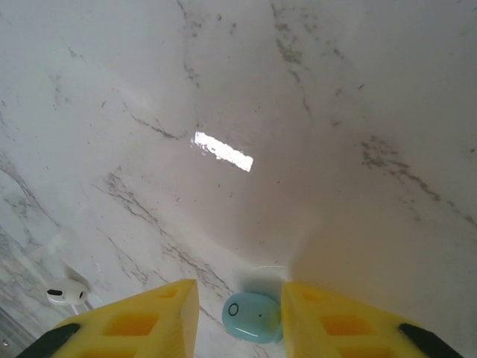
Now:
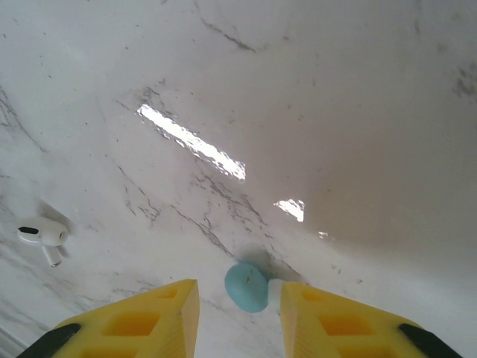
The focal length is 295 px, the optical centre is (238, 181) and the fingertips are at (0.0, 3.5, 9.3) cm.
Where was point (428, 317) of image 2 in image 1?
out of view
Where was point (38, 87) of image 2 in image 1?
[42, 176]
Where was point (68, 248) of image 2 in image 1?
[91, 303]
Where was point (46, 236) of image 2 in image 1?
[69, 296]
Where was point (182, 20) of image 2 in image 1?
[119, 118]
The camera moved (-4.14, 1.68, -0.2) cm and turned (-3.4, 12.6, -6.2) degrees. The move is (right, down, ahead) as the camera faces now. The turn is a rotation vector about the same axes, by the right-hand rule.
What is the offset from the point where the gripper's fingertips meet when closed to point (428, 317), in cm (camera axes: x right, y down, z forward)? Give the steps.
Same point in image 1: out of view, so can't triangulate
Depth by eye ≈ 10.5 cm
Right of the camera = (x - centre x) × depth / focal length = (428 - 238) × 10.5 / 295 = 6.8 cm
Down from the camera = (y - centre y) × depth / focal length = (317 - 181) × 10.5 / 295 = 4.8 cm
Offset = (right, down, depth) - fingertips = (6.8, 4.8, 10.5) - (0.0, 3.5, 9.3) = (6.8, 1.3, 1.2) cm
Is that point where the fingertips would close? no
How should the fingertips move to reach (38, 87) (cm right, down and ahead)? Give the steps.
Same point in image 1: (42, 176)
Lens distortion: small
Corrected for the turn = (42, 176) rotated by (3.4, -12.6, 6.2) degrees = (-68, 126)
Shift in x = -68 - 38 = -106 px
Pixels from centre = -68 - 238 = -306 px
Depth = (focal length × move right - pixels from centre × move ahead) / shift = (295 × (-4.14) - (-306) × (-0.2)) / (-106) = (-1221.3 - 61.2) / (-106) = -1282.5 / (-106) = 12.1 cm
Right of the camera = (x - centre x) × depth / focal length = (38 - 238) × 12.1 / 295 = -8.2 cm
Down from the camera = (y - centre y) × depth / focal length = (87 - 181) × 12.1 / 295 = -3.9 cm
Offset = (right, down, depth) - fingertips = (-8.2, -3.9, 12.1) - (0.0, 3.5, 9.3) = (-8.2, -7.4, 2.8) cm
Is that point where the fingertips would close? no
